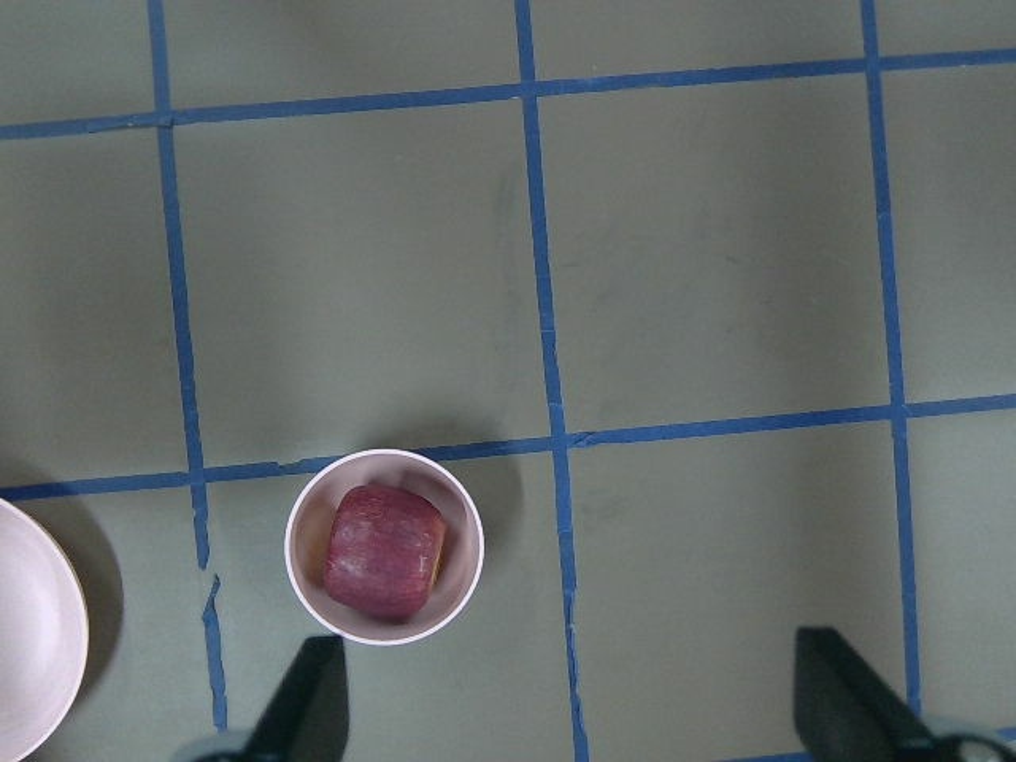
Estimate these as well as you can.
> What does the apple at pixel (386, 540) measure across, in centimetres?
6.7 centimetres
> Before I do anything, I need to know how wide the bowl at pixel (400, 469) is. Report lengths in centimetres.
12.0 centimetres
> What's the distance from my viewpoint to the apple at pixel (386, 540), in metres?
0.446 metres
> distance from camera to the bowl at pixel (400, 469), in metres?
0.475 metres
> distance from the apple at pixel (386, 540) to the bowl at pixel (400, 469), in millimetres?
50 millimetres
